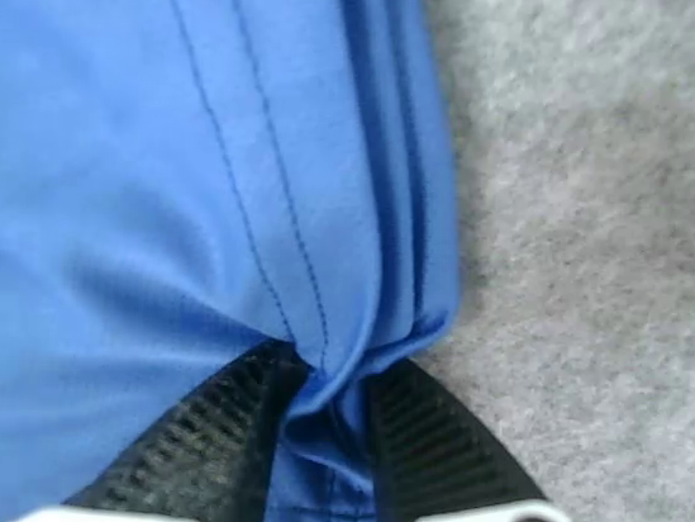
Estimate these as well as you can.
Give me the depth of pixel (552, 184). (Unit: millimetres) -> Somewhere near 90 mm.
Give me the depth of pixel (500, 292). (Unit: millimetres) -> Somewhere near 101 mm.
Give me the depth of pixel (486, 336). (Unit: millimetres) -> Somewhere near 105 mm.
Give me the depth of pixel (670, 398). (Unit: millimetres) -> Somewhere near 112 mm.
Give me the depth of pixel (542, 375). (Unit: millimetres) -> Somewhere near 110 mm.
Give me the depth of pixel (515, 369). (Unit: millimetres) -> Somewhere near 110 mm.
